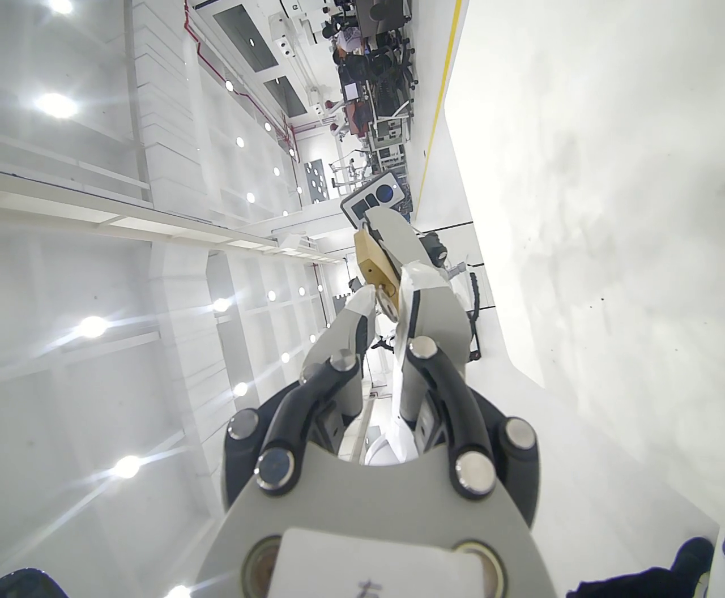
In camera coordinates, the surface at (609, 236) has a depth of 22.9 cm.
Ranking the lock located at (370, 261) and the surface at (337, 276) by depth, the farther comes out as the surface at (337, 276).
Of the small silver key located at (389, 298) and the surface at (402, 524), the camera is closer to the surface at (402, 524).
